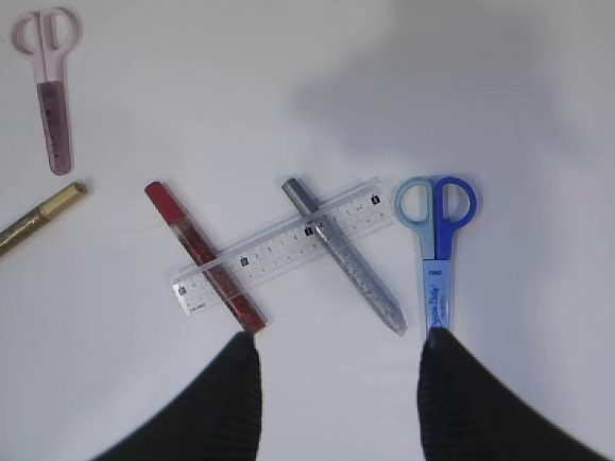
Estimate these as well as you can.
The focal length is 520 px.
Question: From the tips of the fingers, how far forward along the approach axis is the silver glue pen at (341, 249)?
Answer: 21.7 centimeters

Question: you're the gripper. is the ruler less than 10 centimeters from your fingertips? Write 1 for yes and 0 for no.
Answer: 0

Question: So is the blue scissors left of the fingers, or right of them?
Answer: right

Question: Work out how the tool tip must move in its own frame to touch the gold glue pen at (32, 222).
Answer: left by 22.2 centimeters; down by 8.0 centimeters; forward by 26.6 centimeters

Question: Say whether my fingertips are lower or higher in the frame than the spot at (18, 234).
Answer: lower

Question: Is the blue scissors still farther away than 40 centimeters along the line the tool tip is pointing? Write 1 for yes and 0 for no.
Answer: 0

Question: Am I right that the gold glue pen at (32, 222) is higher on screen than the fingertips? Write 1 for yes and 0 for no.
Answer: 1

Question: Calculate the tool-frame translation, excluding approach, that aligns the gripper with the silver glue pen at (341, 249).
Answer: right by 0.7 centimeters; down by 8.1 centimeters

